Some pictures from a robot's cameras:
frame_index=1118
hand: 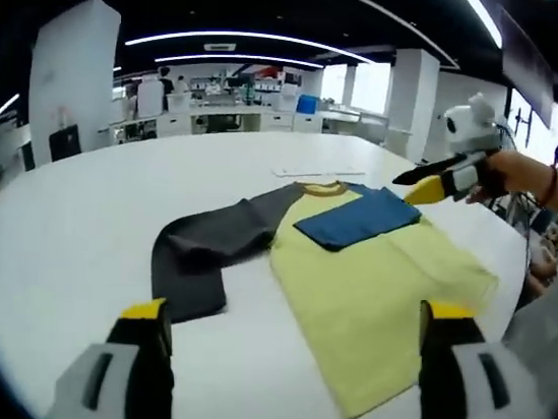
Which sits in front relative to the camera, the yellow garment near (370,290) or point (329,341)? point (329,341)
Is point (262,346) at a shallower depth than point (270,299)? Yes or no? yes
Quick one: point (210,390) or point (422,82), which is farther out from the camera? point (422,82)
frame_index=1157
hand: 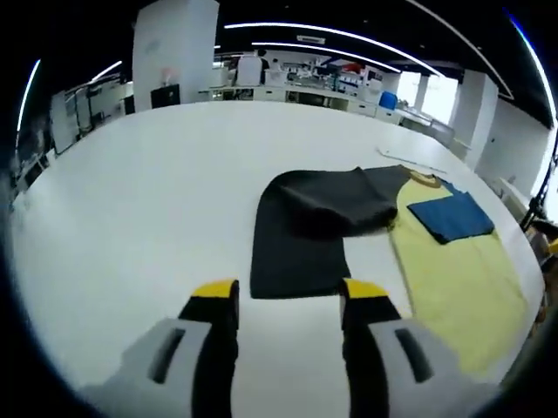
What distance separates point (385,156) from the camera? 42.4 centimetres
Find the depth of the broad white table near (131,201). 20.8 centimetres
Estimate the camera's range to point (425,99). 388.5 centimetres
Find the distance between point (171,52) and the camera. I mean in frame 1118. 440.2 centimetres
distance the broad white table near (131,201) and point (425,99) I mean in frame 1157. 690.9 centimetres
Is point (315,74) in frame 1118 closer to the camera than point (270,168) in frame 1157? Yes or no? no
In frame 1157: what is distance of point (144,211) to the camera 19.5 centimetres
